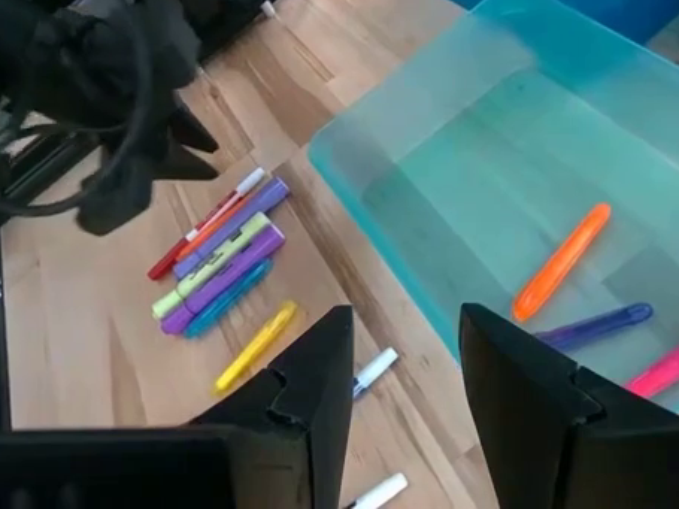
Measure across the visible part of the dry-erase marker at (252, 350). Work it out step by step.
Physical size ≈ 8.2 cm
Endpoints: (217, 391), (294, 303)
Size in pixels = √((294 - 217)² + (391 - 303)²) = 117 px
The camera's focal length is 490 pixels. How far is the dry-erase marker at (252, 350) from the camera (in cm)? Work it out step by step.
Distance from the camera = focal length · physical size / size in pixels = 490 · 8.2 / 117 = 34.3 cm
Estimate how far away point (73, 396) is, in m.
0.404
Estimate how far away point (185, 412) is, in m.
0.354
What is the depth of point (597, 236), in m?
0.292
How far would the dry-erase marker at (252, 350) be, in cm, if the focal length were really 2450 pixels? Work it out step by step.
Distance from the camera = focal length · physical size / size in pixels = 2450 · 8.2 / 117 = 171.7 cm
